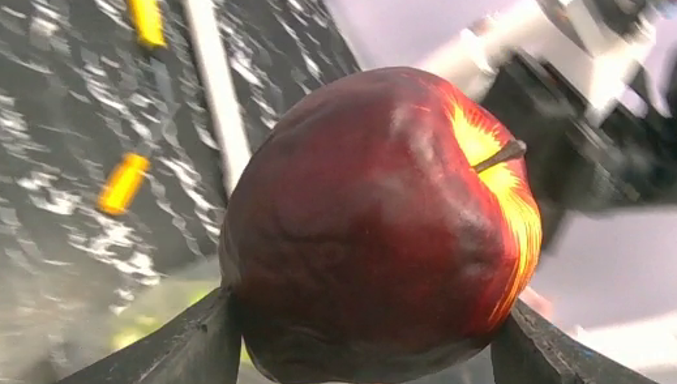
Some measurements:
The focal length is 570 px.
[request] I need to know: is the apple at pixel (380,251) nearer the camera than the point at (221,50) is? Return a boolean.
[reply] true
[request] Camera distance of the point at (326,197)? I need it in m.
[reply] about 0.114 metres
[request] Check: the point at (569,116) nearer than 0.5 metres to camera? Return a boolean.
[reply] true
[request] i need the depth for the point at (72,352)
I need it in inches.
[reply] about 18.1 inches
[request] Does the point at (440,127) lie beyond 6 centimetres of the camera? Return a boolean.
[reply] true
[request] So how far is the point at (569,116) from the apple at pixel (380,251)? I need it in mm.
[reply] about 176 millimetres
